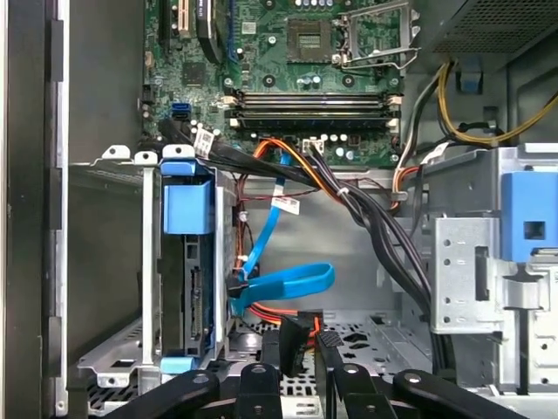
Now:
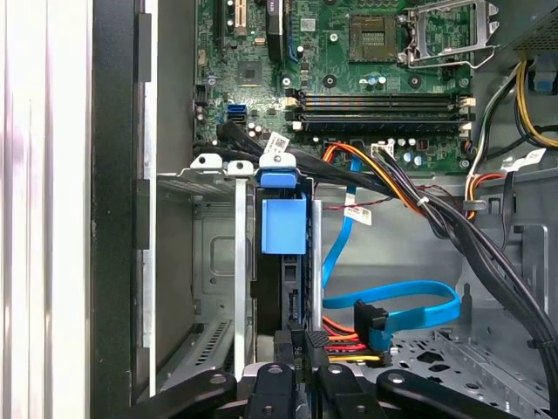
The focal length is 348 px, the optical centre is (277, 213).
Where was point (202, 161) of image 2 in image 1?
[112, 151]
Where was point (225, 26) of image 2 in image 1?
[170, 29]
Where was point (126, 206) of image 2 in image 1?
[38, 191]
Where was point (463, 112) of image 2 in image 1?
[393, 109]
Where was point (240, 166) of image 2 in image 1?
[145, 156]
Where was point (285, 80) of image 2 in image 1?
[227, 80]
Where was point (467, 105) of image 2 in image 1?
[394, 103]
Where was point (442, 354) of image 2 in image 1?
[368, 335]
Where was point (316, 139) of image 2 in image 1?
[253, 135]
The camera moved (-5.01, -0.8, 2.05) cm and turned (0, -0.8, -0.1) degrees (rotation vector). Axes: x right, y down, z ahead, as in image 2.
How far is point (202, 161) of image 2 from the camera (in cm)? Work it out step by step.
In image 1: (112, 151)
Lens distortion: small
Without the rotation = (112, 151) rotated by (0, 0.8, 0.1) degrees = (118, 151)
Disparity in x = 118 - 202 = -84 px
Pixels from centre = 118 - 277 = -159 px
Depth = (focal length * move right - pixels from centre * move ahead) / disparity = (348 * (-5.01) - (-159) * 2.05) / (-84) = (-1743.48 - (-325.95)) / (-84) = -1417.53 / (-84) = 16.9 cm
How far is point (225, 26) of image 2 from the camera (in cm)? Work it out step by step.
In image 1: (170, 29)
Lens distortion: small
Without the rotation = (170, 29) rotated by (0, 0.8, 0.1) degrees = (176, 30)
Disparity in x = 176 - 225 = -49 px
Pixels from centre = 176 - 277 = -101 px
Depth = (focal length * move right - pixels from centre * move ahead) / disparity = (348 * (-5.01) - (-101) * 2.05) / (-49) = (-1743.48 - (-207.05)) / (-49) = -1536.43 / (-49) = 31.4 cm
